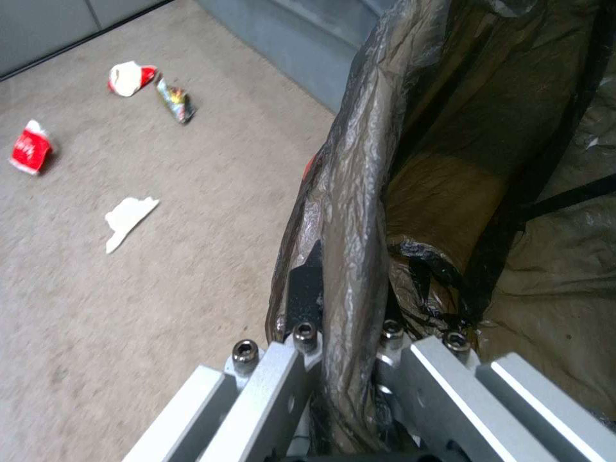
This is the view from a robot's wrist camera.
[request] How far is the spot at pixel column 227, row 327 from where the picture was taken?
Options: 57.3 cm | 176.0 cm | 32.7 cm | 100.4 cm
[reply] 57.3 cm
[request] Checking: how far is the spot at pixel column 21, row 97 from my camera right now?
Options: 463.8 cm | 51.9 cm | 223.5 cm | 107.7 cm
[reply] 107.7 cm
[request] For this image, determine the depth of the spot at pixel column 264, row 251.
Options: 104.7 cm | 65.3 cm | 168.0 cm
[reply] 65.3 cm
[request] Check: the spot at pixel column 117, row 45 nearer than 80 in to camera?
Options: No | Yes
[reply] Yes
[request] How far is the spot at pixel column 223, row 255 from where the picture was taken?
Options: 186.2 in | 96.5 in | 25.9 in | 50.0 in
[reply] 25.9 in
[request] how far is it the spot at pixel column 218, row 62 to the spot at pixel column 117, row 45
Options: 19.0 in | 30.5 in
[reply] 19.0 in
